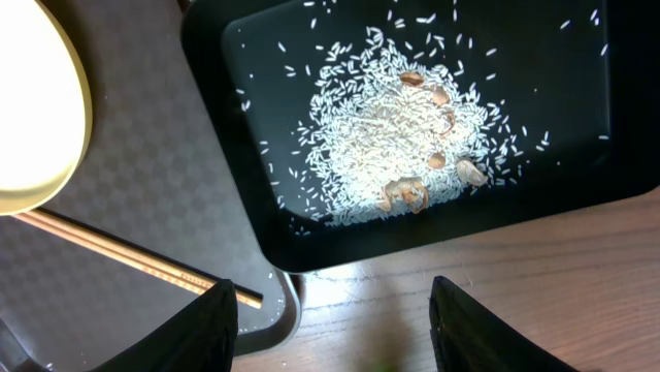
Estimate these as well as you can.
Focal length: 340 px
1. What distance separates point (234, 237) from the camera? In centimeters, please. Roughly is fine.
Depth: 28 centimeters.
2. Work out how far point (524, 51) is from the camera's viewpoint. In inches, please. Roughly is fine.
Around 9 inches.
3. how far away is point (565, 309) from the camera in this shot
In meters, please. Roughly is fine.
It's about 0.29 meters away.
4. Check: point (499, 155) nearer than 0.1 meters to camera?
No.
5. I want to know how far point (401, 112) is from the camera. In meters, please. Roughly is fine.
Around 0.23 meters.
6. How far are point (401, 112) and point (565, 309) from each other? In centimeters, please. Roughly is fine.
Around 23 centimeters.
